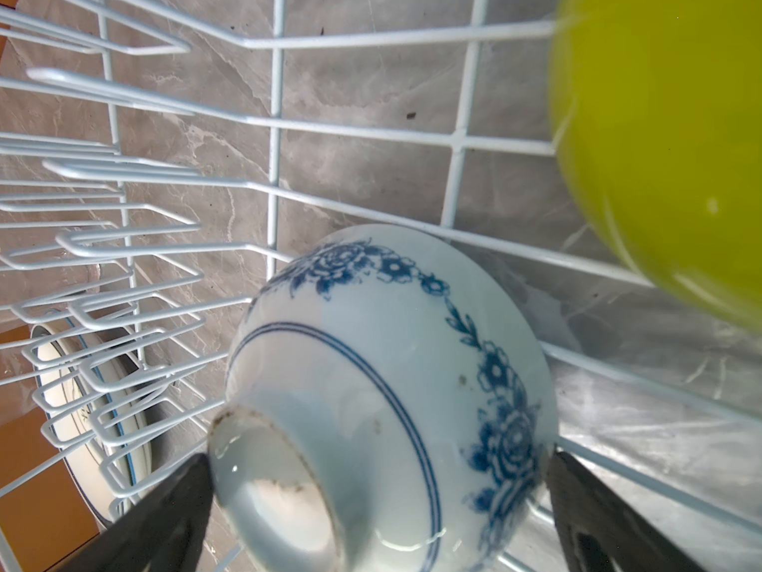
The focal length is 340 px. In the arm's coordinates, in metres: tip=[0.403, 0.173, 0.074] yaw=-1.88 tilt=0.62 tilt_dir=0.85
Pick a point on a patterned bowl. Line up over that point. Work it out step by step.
Patterned bowl: at (386, 427)
Going straight down, the gripper lands at: (375, 470)
Gap right in the picture ≈ 0.010 m
Gap up in the picture ≈ 0.024 m
Picture right, in the arm's axes = (cos(yaw), sin(yaw)) = (cos(-1.88), sin(-1.88)) = (-0.304, -0.953)
Picture up, in the arm's axes = (-sin(yaw), cos(yaw)) = (0.953, -0.304)
Move = gap right * picture right + gap up * picture up = 0.010 * (-0.304, -0.953) + 0.024 * (0.953, -0.304) = (0.020, -0.017) m
Goal = tip + move = (0.403, 0.173) + (0.020, -0.017) = (0.423, 0.156) m
Distance to move = sqrt(0.020^2 + (-0.017)^2) = 0.026 m
Already lined up (within 0.02 m)? 0.026 >= 0.02, so no
